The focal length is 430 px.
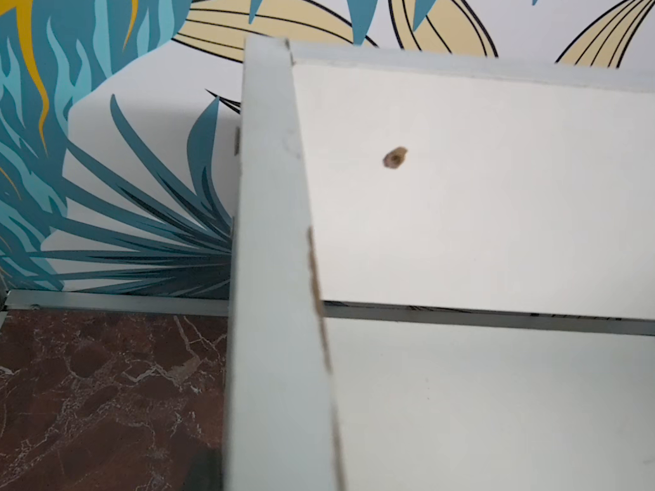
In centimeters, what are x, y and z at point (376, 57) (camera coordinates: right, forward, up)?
(1.1, 10.7, 4.3)

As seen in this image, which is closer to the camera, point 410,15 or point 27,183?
point 410,15

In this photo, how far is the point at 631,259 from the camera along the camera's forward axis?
0.543 feet

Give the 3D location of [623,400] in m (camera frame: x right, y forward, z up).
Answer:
(0.115, 0.201, -0.057)

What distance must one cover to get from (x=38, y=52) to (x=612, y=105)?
0.348m

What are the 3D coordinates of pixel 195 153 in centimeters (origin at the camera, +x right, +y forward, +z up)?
(-12.1, 36.6, 7.8)

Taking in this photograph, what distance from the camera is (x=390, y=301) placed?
16.3 centimetres

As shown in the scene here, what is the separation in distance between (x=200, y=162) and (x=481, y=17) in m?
0.247

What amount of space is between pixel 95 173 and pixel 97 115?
0.059m

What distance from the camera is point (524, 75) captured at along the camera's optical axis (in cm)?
11.5

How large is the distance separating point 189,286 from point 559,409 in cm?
38.6

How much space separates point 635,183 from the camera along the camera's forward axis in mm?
142

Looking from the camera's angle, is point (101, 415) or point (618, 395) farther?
point (101, 415)

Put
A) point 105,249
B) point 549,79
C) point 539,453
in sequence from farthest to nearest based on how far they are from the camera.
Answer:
1. point 105,249
2. point 539,453
3. point 549,79

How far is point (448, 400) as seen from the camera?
18.0 cm

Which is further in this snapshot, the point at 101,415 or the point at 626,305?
the point at 101,415

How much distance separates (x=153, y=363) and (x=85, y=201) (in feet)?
0.554

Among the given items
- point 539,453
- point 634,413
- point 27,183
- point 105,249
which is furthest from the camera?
point 105,249

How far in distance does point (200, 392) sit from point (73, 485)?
0.417 feet

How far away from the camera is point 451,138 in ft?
0.397

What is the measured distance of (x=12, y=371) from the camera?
37.1 centimetres

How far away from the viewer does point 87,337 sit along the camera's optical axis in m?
0.412

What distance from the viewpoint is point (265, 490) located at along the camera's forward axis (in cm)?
4.4
